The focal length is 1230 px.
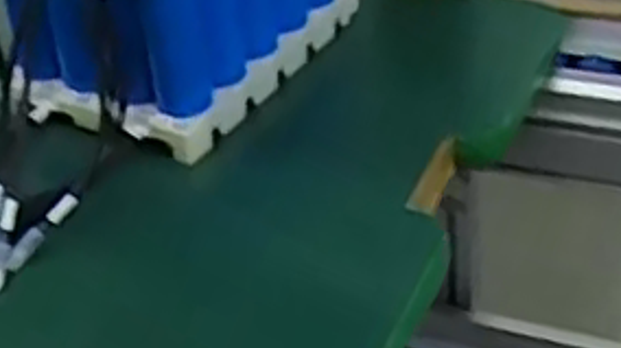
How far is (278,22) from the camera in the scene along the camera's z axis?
0.893 m

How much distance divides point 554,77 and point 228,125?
0.897 feet

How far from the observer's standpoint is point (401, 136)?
92.0 centimetres

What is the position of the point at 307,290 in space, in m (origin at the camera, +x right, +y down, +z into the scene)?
(-0.002, 0.068, 0.727)

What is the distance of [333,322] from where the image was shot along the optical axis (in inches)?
28.20

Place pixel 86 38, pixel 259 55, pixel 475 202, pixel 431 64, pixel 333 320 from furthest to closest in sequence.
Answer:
pixel 475 202 → pixel 431 64 → pixel 259 55 → pixel 86 38 → pixel 333 320

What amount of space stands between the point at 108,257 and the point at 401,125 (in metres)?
0.281

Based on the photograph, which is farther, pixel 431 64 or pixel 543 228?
pixel 543 228

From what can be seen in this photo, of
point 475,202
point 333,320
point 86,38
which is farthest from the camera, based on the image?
point 475,202

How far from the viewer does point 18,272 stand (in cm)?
73.9

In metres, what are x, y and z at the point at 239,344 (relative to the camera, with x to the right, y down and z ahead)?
(-0.041, 0.099, 0.716)

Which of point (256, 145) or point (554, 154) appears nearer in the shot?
point (256, 145)

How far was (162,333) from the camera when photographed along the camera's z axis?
716 mm

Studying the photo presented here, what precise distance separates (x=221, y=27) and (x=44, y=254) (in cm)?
20.1

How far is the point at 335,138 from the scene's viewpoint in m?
0.885

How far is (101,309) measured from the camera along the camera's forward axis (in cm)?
72.5

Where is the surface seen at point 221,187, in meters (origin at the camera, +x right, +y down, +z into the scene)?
(-0.058, 0.009, 0.802)

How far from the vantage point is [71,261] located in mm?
740

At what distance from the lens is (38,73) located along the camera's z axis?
2.864 feet

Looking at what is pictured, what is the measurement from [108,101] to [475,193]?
432 mm

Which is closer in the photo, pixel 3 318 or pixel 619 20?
pixel 3 318

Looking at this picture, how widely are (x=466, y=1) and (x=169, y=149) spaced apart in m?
0.307

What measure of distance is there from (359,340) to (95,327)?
0.155m
